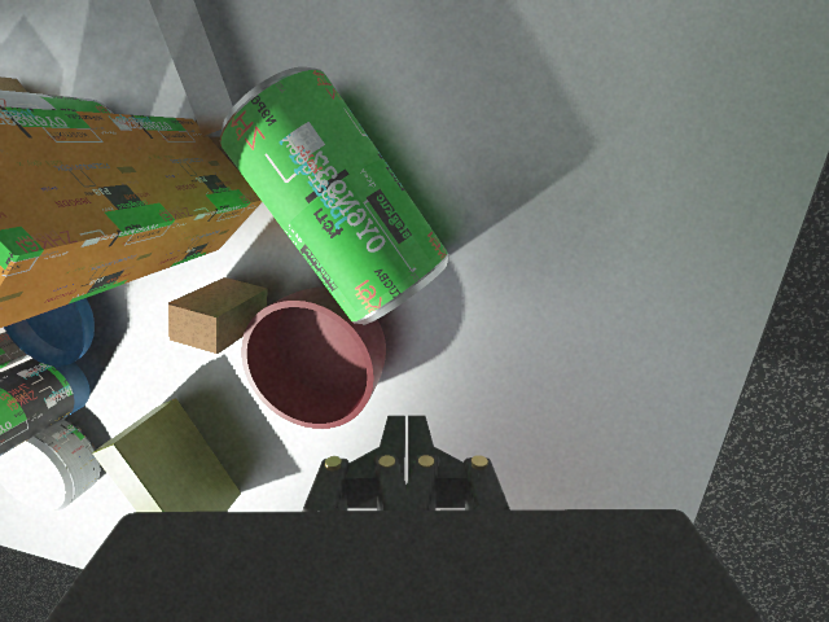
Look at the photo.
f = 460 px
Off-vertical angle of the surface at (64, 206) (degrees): 0
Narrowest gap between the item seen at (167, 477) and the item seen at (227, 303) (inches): 3.9
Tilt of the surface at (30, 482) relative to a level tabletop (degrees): 0
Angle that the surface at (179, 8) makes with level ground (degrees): 0
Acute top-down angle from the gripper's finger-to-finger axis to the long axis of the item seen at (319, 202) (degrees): 53
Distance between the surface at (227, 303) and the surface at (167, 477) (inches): 6.1
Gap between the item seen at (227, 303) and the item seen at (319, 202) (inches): 2.4
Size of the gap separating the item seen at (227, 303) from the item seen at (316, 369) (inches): 0.2
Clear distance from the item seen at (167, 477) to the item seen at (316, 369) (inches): 4.2
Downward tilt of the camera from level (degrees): 66
